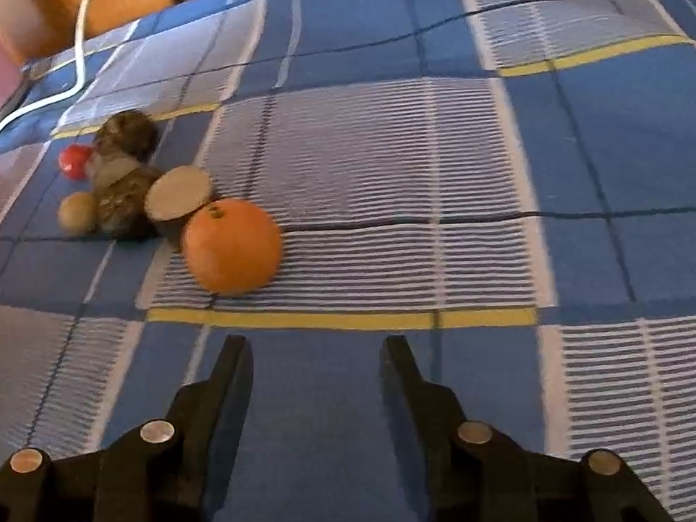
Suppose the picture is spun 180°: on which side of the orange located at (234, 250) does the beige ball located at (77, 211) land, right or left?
Right.
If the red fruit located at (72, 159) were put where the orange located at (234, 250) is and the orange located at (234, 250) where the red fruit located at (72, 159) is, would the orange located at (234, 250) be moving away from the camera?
Yes.
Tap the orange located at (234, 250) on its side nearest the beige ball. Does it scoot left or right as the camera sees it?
Right.
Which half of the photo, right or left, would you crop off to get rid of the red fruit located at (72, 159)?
Left.
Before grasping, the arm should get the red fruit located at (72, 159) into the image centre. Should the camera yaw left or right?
Left.
